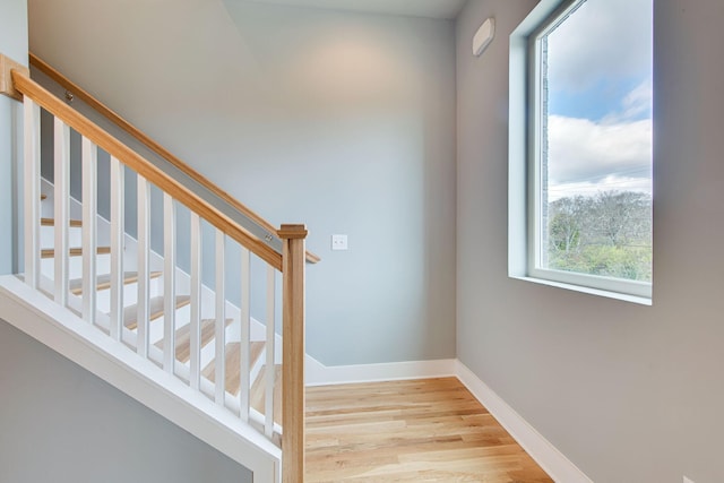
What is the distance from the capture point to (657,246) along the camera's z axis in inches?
41.3

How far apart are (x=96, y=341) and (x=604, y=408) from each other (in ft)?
6.40

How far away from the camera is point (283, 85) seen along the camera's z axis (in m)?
2.38

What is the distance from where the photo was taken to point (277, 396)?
6.14 ft

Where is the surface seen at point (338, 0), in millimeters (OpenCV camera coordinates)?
(-166, -1725, 2303)

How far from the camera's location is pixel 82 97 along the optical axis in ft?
7.06

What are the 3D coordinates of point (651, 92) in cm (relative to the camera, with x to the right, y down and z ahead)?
(105, -54, 116)

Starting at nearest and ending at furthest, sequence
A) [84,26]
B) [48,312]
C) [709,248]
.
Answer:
[709,248]
[48,312]
[84,26]

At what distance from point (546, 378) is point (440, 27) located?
8.29 feet

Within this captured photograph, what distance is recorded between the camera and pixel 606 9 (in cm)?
136

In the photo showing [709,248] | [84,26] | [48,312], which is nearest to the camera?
[709,248]

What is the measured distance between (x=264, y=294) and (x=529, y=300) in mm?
1760

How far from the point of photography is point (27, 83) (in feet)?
4.09

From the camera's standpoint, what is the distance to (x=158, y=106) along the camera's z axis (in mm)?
2293

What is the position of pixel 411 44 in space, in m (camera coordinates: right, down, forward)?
(0.38, -1.52, 2.48)

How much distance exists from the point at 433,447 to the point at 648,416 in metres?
0.98

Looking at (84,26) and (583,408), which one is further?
(84,26)

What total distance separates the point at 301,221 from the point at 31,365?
1.57m

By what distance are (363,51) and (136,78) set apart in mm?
1641

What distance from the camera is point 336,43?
2.41 metres

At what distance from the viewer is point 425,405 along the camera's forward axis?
209cm

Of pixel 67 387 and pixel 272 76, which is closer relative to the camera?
pixel 67 387

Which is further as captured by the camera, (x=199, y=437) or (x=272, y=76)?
(x=272, y=76)
